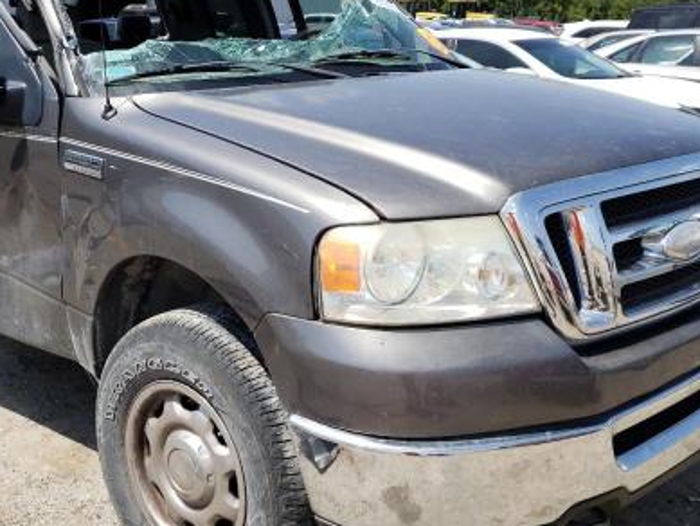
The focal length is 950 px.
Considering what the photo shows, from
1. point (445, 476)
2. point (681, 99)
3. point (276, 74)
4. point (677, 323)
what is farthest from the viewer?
point (681, 99)

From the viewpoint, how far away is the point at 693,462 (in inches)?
108

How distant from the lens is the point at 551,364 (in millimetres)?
2256

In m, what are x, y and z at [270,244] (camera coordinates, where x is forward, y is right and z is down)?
(2.35, -0.20, -0.05)

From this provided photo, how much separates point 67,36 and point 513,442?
6.47ft

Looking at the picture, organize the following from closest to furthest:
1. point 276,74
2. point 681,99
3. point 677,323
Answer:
1. point 677,323
2. point 276,74
3. point 681,99

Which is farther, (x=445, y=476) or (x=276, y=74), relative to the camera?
(x=276, y=74)

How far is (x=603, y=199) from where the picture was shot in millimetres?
2450

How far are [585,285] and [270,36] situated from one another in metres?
2.07

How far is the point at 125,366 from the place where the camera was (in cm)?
273

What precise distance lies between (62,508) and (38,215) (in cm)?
102

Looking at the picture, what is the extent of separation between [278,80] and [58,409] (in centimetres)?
181

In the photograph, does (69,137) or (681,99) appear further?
(681,99)

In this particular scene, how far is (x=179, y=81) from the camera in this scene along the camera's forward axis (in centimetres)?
311

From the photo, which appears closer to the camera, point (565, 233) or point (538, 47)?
point (565, 233)

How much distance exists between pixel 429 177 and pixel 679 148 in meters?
0.87

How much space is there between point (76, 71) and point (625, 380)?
1.93 meters

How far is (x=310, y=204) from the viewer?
2.31 meters

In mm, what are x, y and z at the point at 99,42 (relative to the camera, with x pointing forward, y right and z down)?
(3195, -862, -760)

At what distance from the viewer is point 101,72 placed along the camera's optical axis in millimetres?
3025

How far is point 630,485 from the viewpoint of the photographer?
8.05ft

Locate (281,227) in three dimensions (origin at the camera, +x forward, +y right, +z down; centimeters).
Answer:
(234, -17, -9)

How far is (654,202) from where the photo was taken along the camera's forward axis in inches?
104
